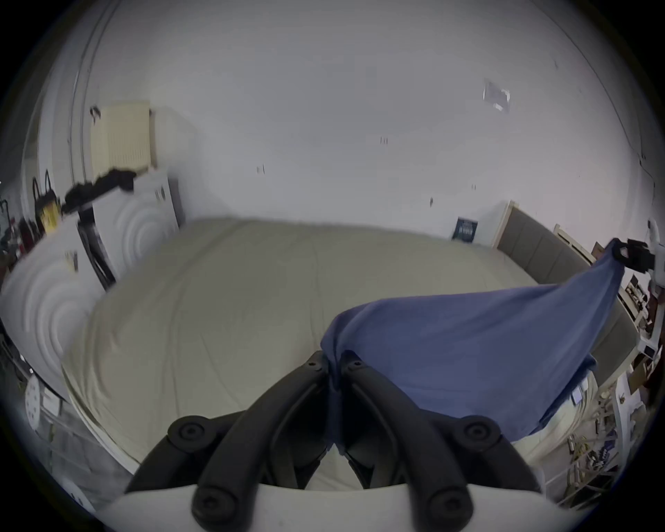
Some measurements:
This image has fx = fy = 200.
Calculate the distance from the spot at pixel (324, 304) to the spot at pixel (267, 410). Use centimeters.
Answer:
55.0 centimeters or so.
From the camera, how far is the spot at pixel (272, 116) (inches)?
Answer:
Its depth is about 31.8 inches.
